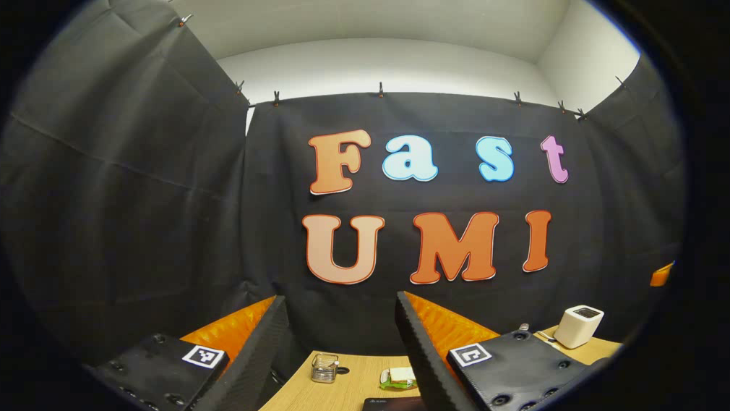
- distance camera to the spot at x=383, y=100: 0.973 metres.
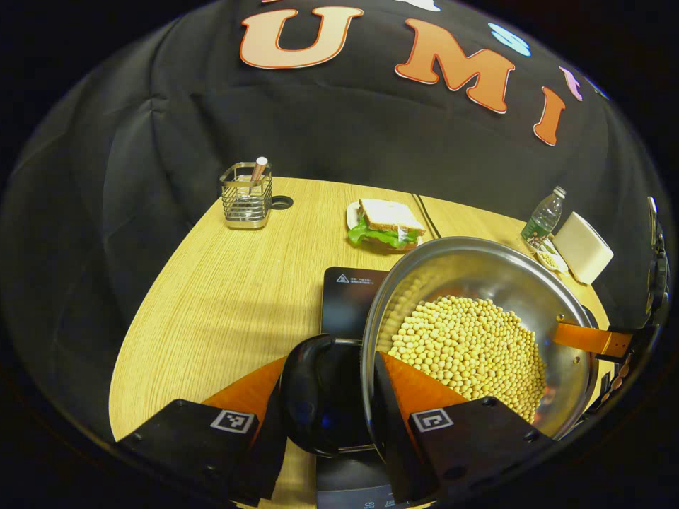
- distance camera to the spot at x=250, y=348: 0.206 metres.
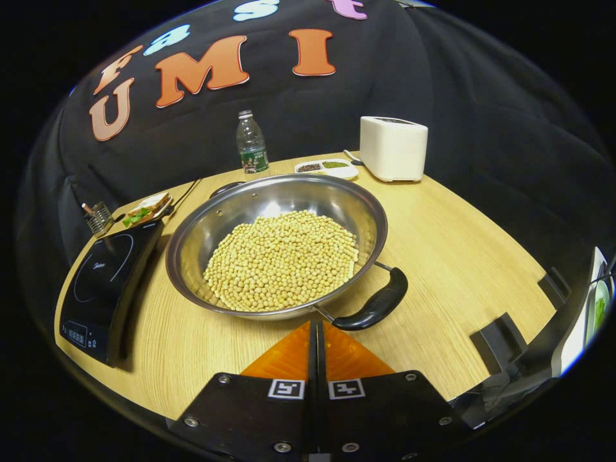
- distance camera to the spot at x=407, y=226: 0.284 metres.
